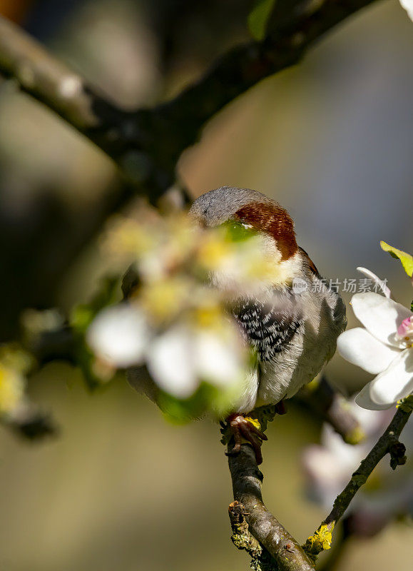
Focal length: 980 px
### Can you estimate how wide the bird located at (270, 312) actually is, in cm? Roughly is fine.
8

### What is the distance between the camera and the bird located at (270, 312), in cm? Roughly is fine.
33

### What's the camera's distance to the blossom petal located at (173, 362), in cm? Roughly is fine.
25

